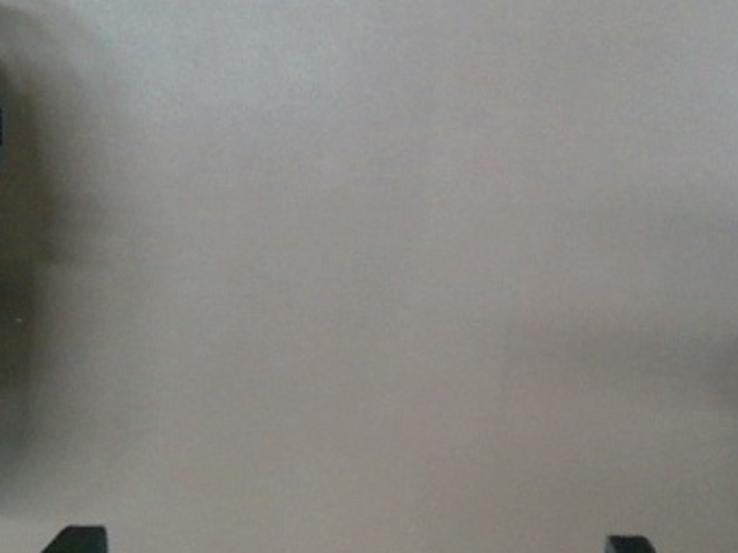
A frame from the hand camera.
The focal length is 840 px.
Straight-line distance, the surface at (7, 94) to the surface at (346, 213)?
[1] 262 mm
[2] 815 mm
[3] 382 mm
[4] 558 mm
[1] 262 mm
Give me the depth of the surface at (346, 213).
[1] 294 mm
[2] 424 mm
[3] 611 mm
[3] 611 mm
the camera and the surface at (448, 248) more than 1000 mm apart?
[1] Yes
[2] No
[2] No
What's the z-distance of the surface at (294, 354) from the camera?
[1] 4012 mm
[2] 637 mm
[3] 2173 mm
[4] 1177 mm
[2] 637 mm
